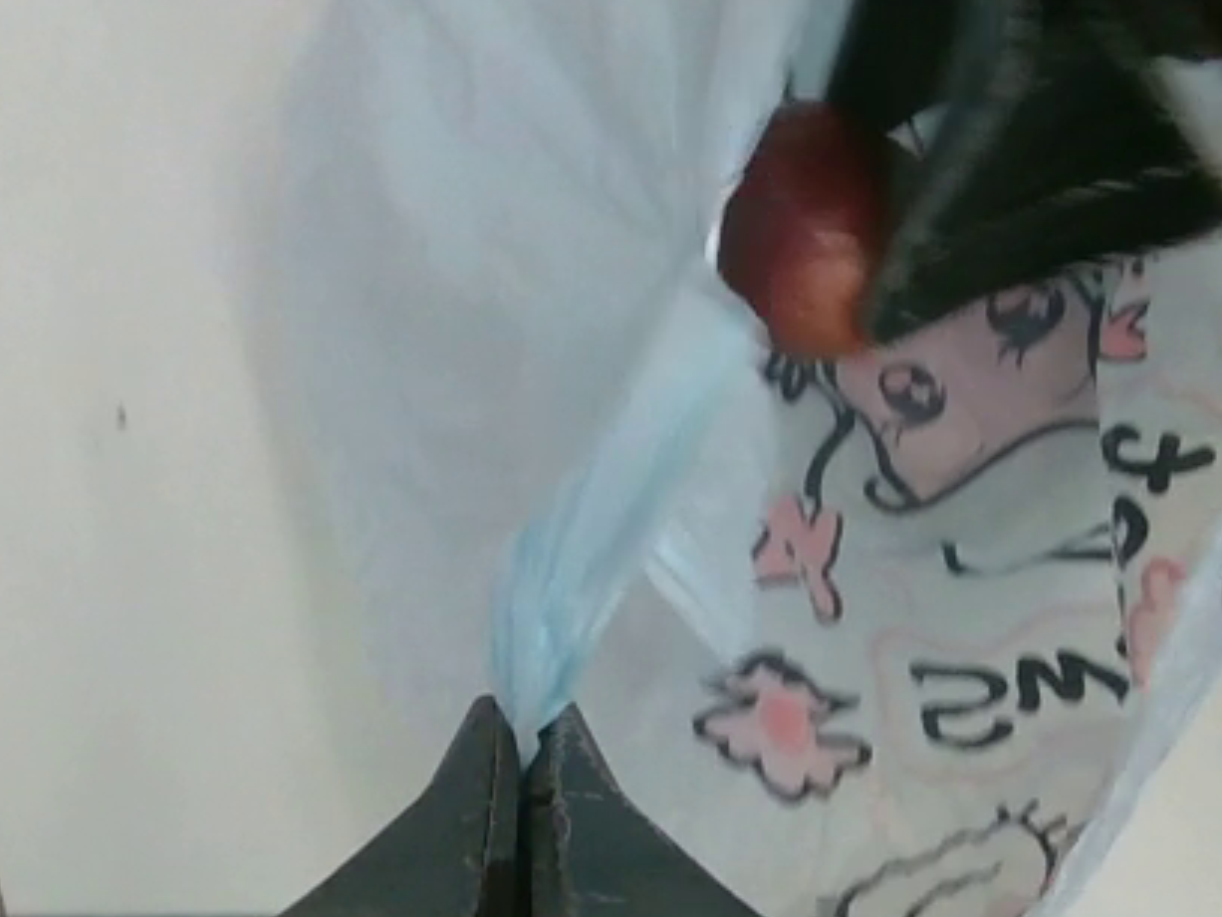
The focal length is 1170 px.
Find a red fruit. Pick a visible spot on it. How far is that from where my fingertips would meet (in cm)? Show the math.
Where the fingertips would meet: pixel (524, 727), depth ≈ 14.9 cm
Red fruit: pixel (805, 222), depth ≈ 27.4 cm
Forward = object depth − fingertip depth = 27.4 − 14.9 = 12.5 cm
Right of the fingertips ≈ 6.5 cm
Down from the fingertips ≈ -10.4 cm
Distance = √(forward² + right² + down²) = √(12.5² + 6.5² + (-10.4)²) = 17.5 cm
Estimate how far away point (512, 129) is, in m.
0.413
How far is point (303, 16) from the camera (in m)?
0.435
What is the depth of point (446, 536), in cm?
40.9
